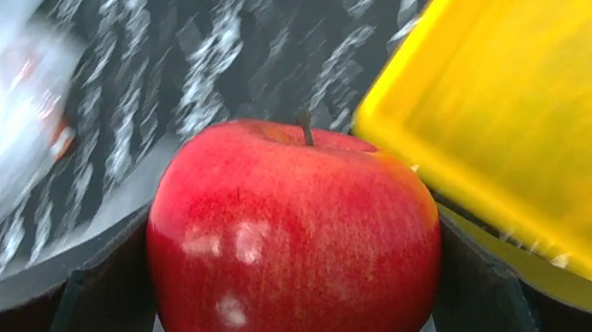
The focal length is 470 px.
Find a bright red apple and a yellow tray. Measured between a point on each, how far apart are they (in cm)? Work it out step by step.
Bright red apple: pixel (295, 267), depth: about 9.3 cm
Yellow tray: pixel (560, 61), depth: about 34.9 cm
Difference in the image plane: about 21.5 cm
Depth difference = 34.9 - 9.3 = 25.6 cm
Total distance = sqrt(difference in the image plane^2 + depth difference^2) = sqrt(21.5^2 + 25.6^2) = 33.4 cm
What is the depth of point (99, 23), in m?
0.604
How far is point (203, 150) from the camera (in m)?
0.116
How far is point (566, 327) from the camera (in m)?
0.067
